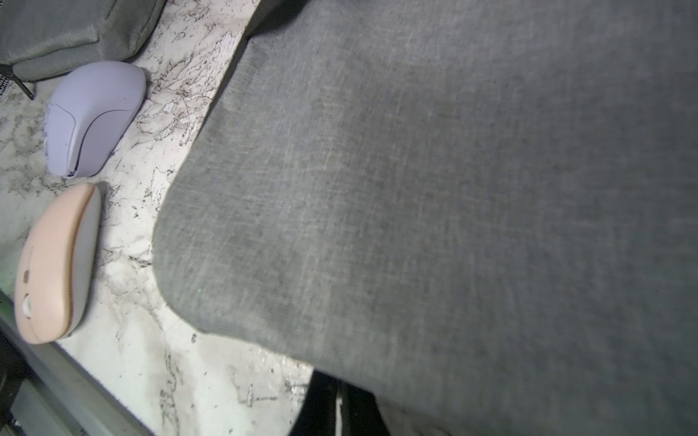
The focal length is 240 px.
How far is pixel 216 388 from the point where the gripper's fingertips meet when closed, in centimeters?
8.3

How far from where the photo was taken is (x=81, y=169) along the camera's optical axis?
0.657ft

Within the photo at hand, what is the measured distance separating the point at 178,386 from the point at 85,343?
3.70 inches

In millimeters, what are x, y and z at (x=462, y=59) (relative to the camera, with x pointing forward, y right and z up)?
(91, 45, 55)

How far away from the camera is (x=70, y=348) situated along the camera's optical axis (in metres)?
0.174

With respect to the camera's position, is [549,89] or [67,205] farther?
[67,205]

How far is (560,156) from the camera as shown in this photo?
7.7 cm

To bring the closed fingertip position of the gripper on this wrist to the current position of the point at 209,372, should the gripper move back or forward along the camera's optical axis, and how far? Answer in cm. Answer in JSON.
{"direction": "forward", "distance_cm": 3.7}

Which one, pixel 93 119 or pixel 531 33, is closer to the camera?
pixel 531 33

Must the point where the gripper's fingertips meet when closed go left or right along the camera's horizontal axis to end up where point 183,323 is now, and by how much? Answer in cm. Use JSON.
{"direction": "left", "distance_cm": 9.6}

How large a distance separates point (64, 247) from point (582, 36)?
302 millimetres

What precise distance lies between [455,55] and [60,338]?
28.2 cm

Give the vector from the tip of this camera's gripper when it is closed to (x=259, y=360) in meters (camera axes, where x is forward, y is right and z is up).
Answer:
(0.030, -0.044, -0.018)

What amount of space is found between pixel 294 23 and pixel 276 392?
0.167 meters

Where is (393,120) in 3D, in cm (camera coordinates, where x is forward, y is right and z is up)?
(8.7, 1.8, 3.1)

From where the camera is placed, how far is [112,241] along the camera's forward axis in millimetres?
187

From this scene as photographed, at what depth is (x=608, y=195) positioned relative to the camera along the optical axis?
2.79 inches

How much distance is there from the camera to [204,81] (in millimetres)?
200

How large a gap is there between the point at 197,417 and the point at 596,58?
22.3 cm

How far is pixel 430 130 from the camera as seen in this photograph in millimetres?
85

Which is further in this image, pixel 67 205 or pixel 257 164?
pixel 67 205

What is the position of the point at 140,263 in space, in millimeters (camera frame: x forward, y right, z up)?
(171, -142, -31)

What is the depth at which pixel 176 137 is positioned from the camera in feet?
0.635

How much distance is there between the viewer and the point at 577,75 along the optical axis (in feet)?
0.266

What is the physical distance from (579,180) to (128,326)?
243 millimetres
